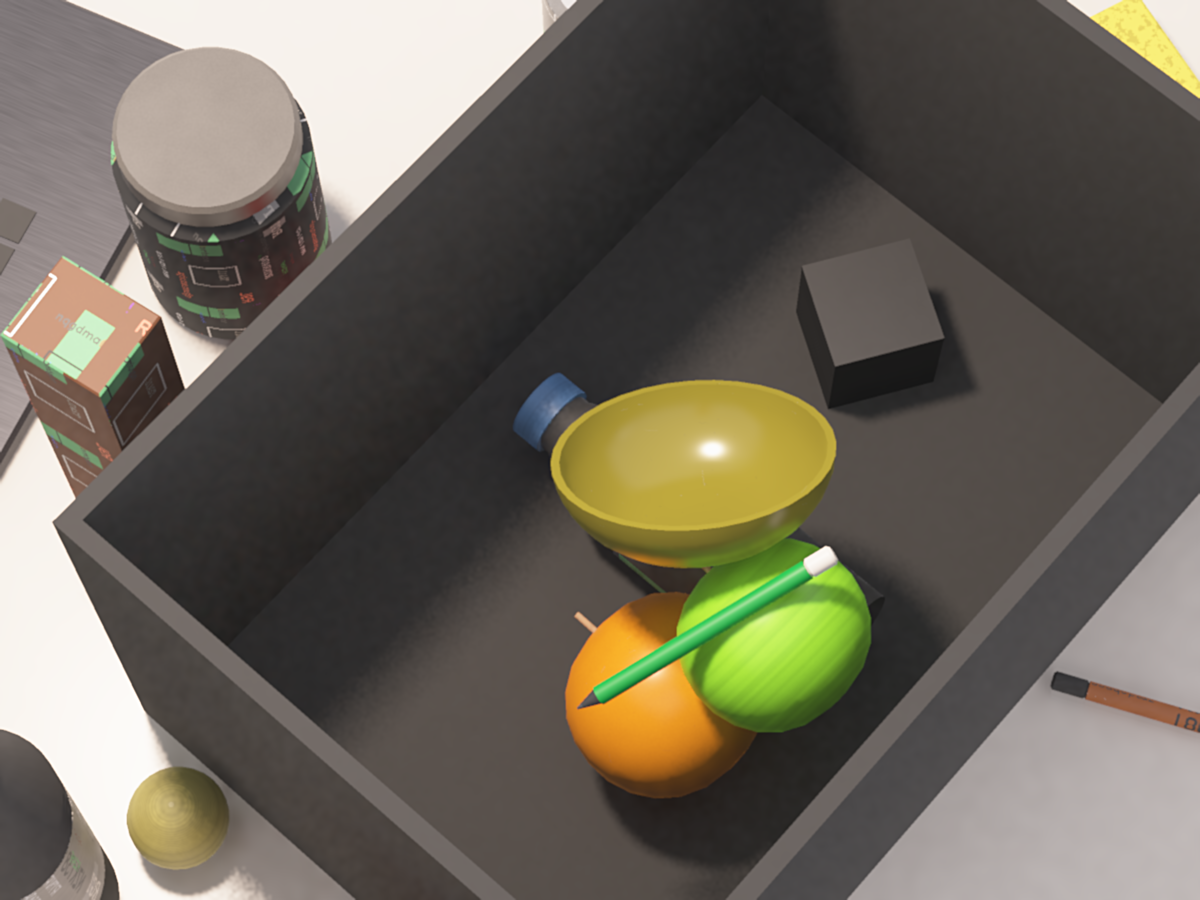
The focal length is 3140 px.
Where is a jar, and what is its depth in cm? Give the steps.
Position in the image: (218, 186)
Opposite edges: (129, 221), (315, 159)
Span in the image = √((315 - 129)² + (221 - 159)²) = 196 px
Physical span ≈ 7.7 cm
Depth = focal length × physical span / span in the image = 3140 × 7.7 / 196 = 123.4 cm
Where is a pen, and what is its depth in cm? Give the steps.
Position in the image: (711, 628)
Opposite edges: (577, 708), (833, 554)
Span in the image = √((833 - 577)² + (708 - 554)²) = 299 px
Physical span ≈ 10.7 cm
Depth = focal length × physical span / span in the image = 3140 × 10.7 / 299 = 112.4 cm
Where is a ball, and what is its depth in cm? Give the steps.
Position in the image: (177, 817)
Opposite edges: (126, 817), (229, 817)
Span in the image = 229 - 126 = 103 px
Physical span ≈ 3.9 cm
Depth = focal length × physical span / span in the image = 3140 × 3.9 / 103 = 118.9 cm
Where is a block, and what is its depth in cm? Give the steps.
Position in the image: (869, 323)
Opposite edges: (851, 253), (887, 393)
Span in the image = √((887 - 851)² + (393 - 253)²) = 145 px
Physical span ≈ 6.2 cm
Depth = focal length × physical span / span in the image = 3140 × 6.2 / 145 = 134.3 cm
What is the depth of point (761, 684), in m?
1.110
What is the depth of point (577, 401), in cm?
125.7
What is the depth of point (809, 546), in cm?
113.3
